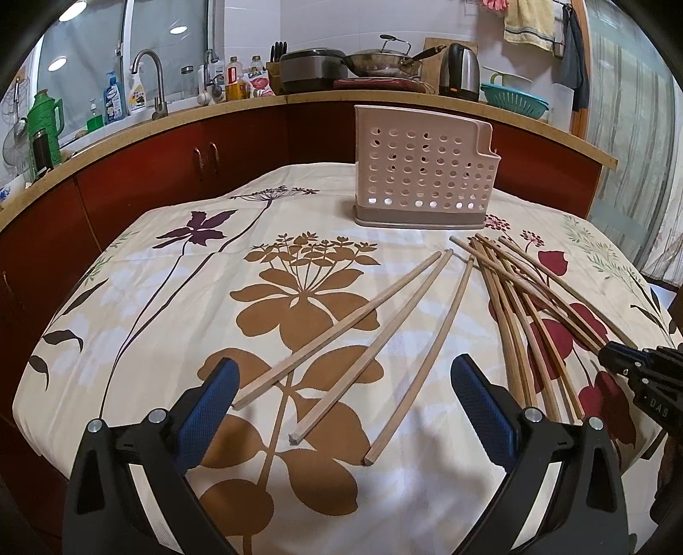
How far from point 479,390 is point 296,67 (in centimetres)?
123.0

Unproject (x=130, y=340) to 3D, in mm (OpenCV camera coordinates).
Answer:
(-196, 49, 179)

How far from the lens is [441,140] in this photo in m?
0.243

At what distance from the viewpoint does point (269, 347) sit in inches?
7.22

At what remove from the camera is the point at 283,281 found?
0.241 m

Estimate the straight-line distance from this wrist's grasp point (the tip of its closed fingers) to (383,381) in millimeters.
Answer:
51

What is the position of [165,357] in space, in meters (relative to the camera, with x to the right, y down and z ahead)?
(-0.143, 0.057, 0.170)

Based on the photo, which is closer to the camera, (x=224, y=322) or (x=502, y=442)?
(x=502, y=442)

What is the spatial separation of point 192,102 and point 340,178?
1.100 metres

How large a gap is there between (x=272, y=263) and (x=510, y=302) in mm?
244

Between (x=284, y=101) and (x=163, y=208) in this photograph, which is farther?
(x=284, y=101)

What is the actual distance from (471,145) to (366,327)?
0.788ft

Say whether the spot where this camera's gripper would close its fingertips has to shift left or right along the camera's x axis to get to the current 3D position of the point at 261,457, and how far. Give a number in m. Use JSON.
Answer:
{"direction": "left", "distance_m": 0.048}

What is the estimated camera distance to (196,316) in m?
0.205

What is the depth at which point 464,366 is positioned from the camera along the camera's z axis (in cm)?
10.4

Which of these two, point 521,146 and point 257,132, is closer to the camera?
point 521,146

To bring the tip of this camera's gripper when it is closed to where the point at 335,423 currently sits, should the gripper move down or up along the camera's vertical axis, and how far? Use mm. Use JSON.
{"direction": "down", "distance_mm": 47}

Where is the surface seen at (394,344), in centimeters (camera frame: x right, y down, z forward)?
(3.8, 4.2, 18.6)

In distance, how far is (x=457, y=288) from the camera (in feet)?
0.761

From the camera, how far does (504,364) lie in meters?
0.166

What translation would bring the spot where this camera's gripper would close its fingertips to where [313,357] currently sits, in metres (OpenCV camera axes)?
(-0.020, 0.015, 0.047)

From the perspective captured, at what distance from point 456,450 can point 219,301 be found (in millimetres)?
222

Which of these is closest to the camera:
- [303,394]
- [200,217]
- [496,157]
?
[303,394]

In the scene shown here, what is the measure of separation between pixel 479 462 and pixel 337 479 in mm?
85

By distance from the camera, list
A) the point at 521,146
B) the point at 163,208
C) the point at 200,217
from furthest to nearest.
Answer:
the point at 521,146, the point at 163,208, the point at 200,217

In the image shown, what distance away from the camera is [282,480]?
0.371 feet

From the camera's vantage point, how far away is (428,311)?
8.30 inches
